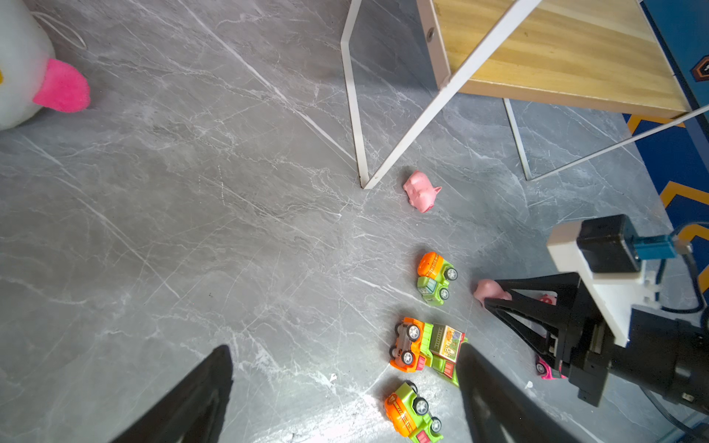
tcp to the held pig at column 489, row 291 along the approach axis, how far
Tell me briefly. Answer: 16.6 cm forward.
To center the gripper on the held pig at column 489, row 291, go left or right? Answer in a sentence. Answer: Pretty sure it's right.
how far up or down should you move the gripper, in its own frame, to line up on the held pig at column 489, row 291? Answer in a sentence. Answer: You'd move 12.0 cm down.
